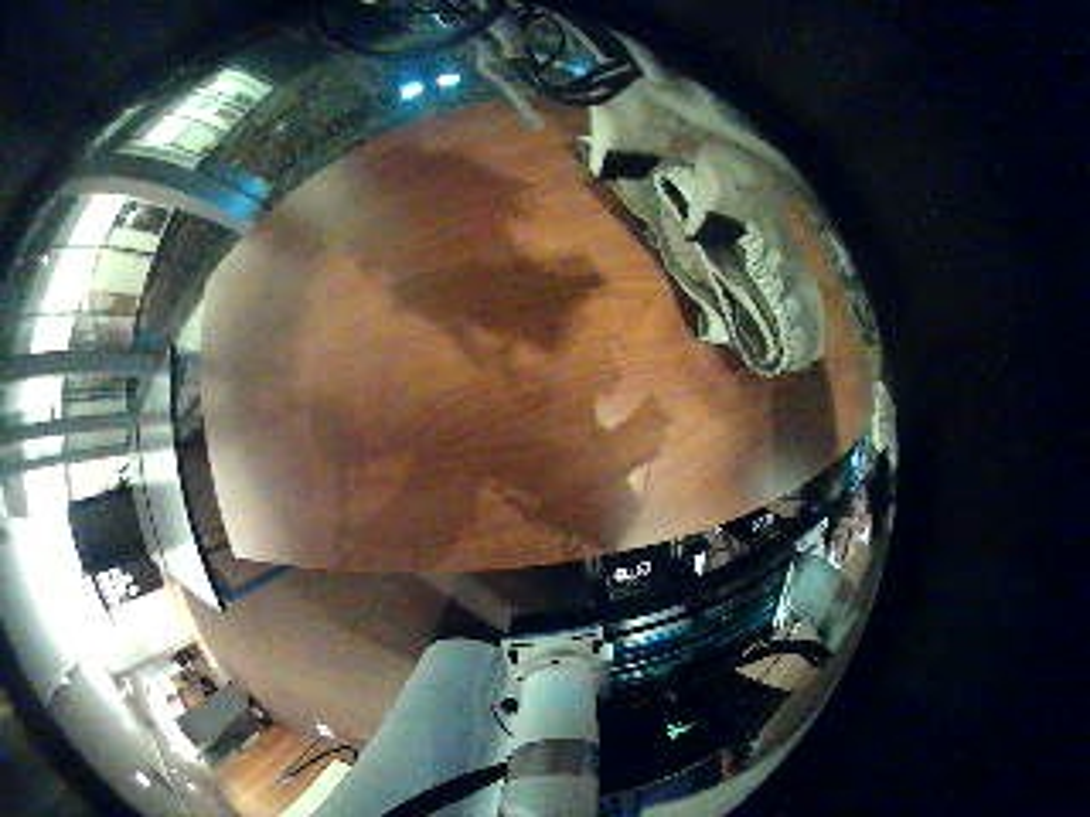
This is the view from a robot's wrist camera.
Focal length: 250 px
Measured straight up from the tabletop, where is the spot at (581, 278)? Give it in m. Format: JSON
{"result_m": 0.000}
